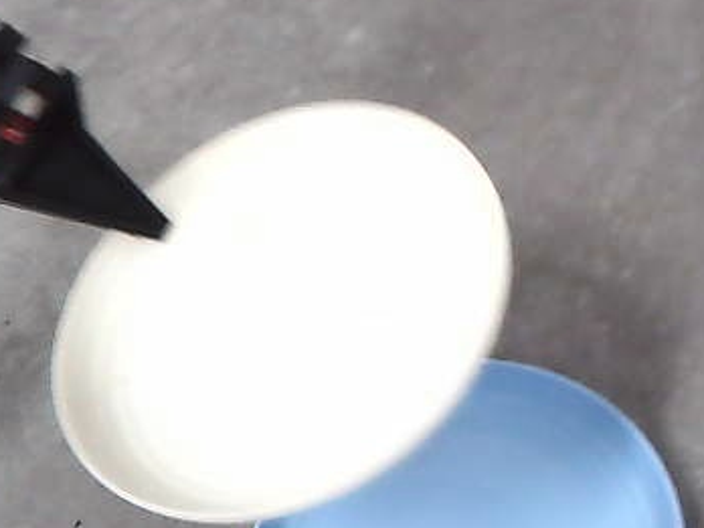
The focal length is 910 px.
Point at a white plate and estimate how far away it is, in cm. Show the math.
Pixel: (257, 359)
Edges: (111, 489), (457, 142)
Span in pixels = sqrt((457 - 111)**2 + (489 - 142)**2) = 490 px
Actual span ~ 19.2 cm
Depth = focal length * actual span / span in pixels = 910 * 19.2 / 490 = 35.7 cm
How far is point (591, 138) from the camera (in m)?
0.586
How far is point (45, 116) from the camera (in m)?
0.366
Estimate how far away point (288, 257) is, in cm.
40.0
